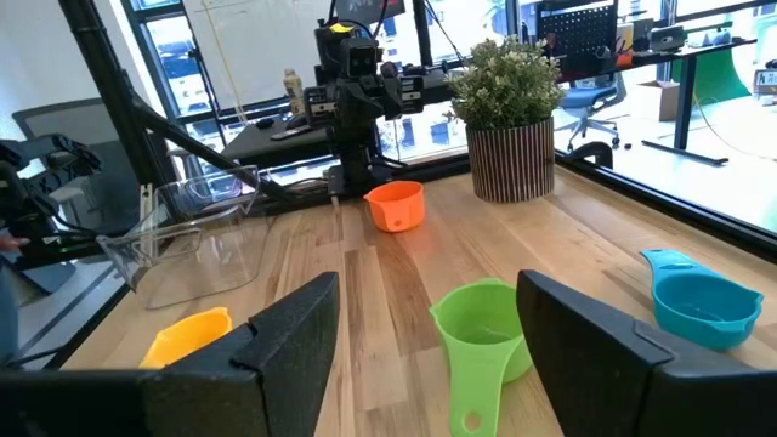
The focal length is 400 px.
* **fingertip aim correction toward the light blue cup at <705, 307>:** right: 237 millimetres, down: 119 millimetres
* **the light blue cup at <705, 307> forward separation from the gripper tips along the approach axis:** 173 millimetres
